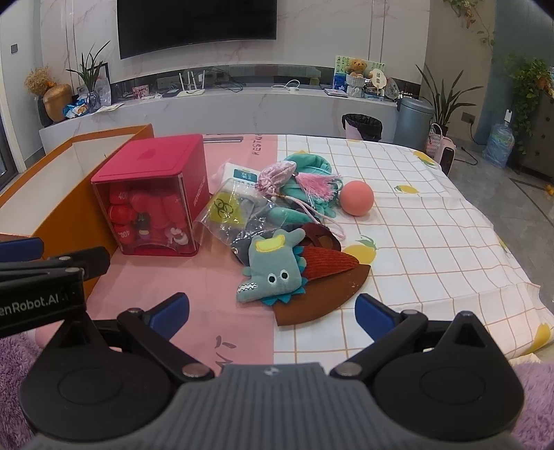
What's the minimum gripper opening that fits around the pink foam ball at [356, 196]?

2.1 inches

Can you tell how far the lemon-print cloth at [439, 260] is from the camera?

12.4 inches

